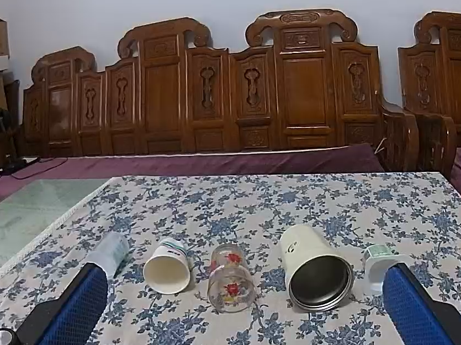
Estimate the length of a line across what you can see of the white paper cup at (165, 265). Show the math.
True size ≈ 7.2 cm
Edges: (151, 255), (189, 282)
Size in the image = √((189 − 151)² + (282 − 255)²) = 47 px
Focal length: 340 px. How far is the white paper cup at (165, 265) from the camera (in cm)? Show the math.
Depth = focal length × true size ÷ size in the image = 340 × 7.2 ÷ 47 = 52.1 cm
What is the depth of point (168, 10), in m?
1.594
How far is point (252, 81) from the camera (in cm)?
156.4
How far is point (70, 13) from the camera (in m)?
1.698
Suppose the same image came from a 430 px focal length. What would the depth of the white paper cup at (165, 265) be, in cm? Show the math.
Depth = focal length × true size ÷ size in the image = 430 × 7.2 ÷ 47 = 65.9 cm
